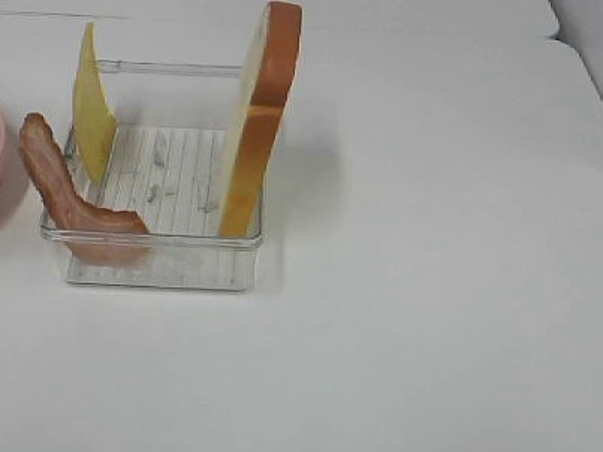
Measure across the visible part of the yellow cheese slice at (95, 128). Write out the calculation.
Real span: about 9.2 cm
Edge pixels: (95, 54), (95, 183)
Span in pixels = 183 - 54 = 129 px
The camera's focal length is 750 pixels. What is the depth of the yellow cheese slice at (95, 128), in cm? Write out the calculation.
Depth = focal length * real span / span in pixels = 750 * 9.2 / 129 = 53.5 cm
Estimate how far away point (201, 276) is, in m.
0.467
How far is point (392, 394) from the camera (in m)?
0.427
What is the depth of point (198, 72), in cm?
55.2
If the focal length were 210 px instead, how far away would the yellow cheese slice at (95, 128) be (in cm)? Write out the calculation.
Depth = focal length * real span / span in pixels = 210 * 9.2 / 129 = 15.0 cm
